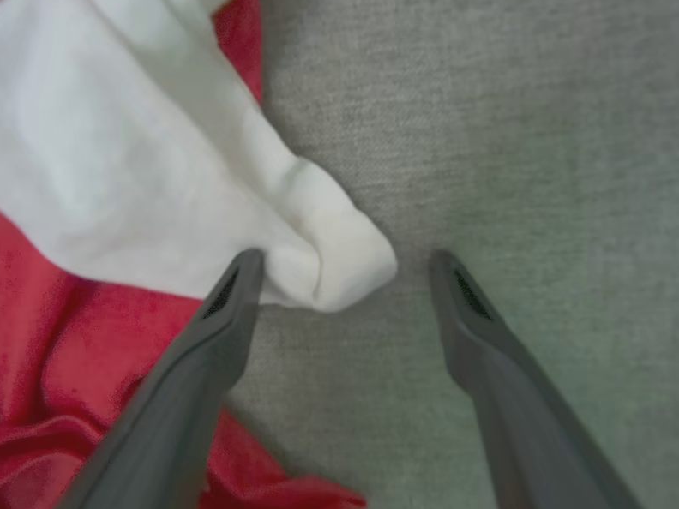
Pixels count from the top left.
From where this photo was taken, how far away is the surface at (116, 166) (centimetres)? 8.5 centimetres.
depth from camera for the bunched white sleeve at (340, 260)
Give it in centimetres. 9.8 centimetres.
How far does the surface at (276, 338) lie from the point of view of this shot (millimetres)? 110 millimetres.
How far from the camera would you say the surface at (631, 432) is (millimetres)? 98 millimetres.
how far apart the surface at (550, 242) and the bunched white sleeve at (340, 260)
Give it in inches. 1.9 inches.
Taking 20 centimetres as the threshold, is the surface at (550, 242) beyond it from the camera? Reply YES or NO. NO.
